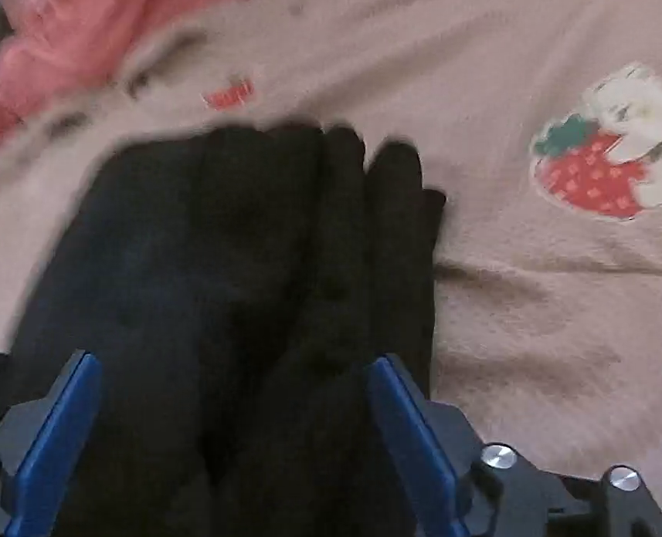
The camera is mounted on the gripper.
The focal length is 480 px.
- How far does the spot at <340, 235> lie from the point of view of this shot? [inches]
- The spot at <340, 235> sits about 7.0 inches away.
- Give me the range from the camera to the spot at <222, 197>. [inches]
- The depth is 7.6 inches.
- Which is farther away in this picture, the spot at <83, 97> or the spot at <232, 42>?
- the spot at <83, 97>
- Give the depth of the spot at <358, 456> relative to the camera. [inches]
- 5.2 inches.
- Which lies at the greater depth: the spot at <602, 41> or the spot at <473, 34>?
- The spot at <473, 34>, it's more distant.
